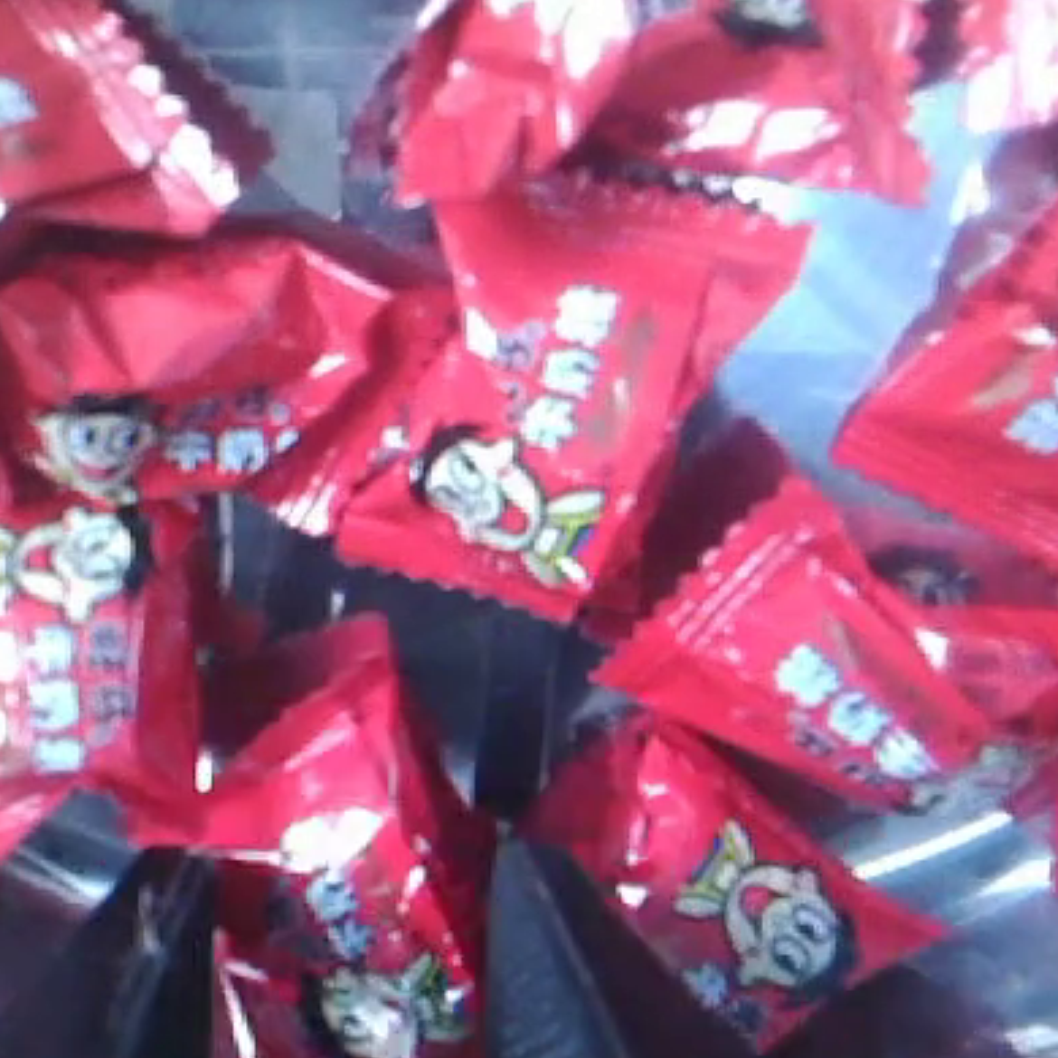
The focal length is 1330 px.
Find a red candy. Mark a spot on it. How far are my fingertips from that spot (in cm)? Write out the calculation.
Where the fingertips would meet: at (355, 941), depth ≈ 12.0 cm
Red candy: at (741, 902), depth ≈ 12.2 cm
Forward = object depth − fingertip depth = 12.2 − 12.0 = 0.2 cm
Right of the fingertips ≈ 3.5 cm
Down from the fingertips ≈ -0.3 cm
Distance = √(forward² + right² + down²) = √(0.2² + 3.5² + (-0.3)²) = 3.5 cm
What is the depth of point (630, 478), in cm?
10.5
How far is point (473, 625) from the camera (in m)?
0.129
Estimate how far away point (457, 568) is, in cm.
11.0
